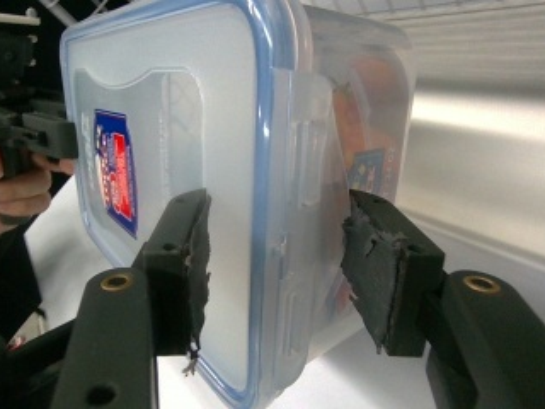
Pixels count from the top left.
How far off is the surface at (493, 138) from whoever took this picture? No need to be exact.
20 centimetres.
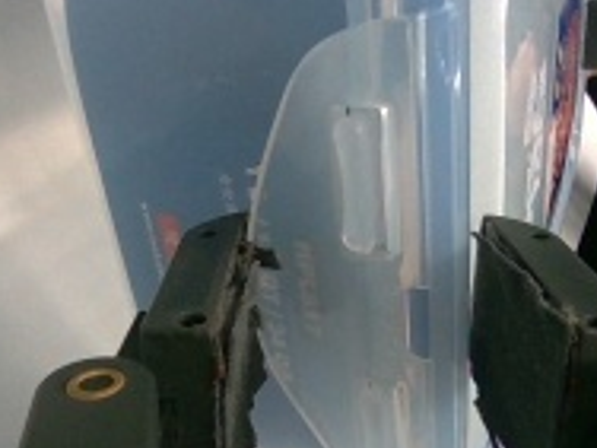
How far off is the surface at (74, 1) from whoever took this picture? No need to be exact.
12 centimetres.
